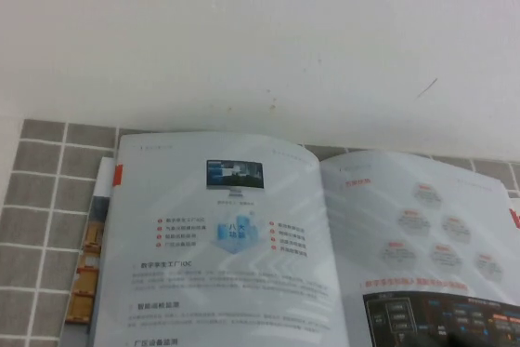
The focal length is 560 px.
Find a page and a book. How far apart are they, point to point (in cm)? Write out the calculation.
Page: at (221, 343), depth ≈ 41.9 cm
Book: at (268, 276), depth ≈ 46.0 cm
Offset in the image plane ≈ 6.1 cm
Depth offset = 46.0 - 41.9 = 4.1 cm
Total distance = √(offset in the image plane² + depth offset²) = √(6.1² + 4.1²) = 7.3 cm
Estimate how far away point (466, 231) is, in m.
0.545
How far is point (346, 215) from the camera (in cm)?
53.7
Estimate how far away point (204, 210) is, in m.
0.496
